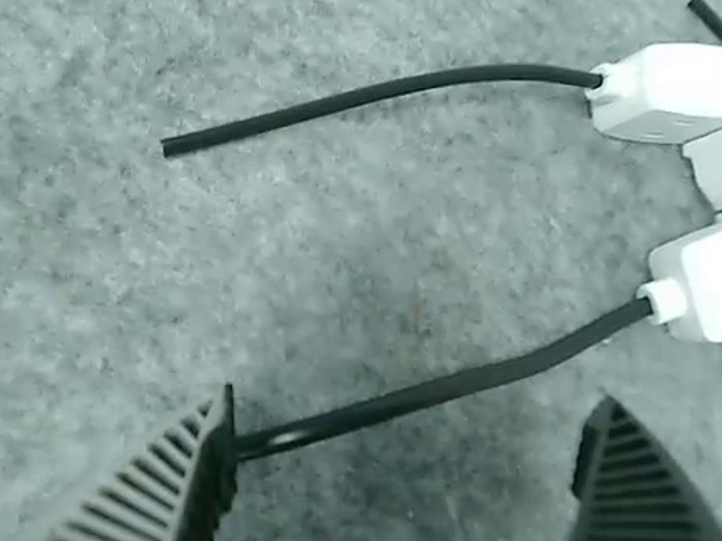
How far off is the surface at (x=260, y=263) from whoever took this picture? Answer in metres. 0.164m
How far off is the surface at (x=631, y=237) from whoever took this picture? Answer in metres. 0.213m
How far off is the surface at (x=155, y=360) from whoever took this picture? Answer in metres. 0.147m
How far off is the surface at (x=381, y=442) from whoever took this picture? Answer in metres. 0.161m
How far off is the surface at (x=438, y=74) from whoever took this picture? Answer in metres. 0.195m
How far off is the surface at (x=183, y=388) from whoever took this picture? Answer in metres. 0.148m
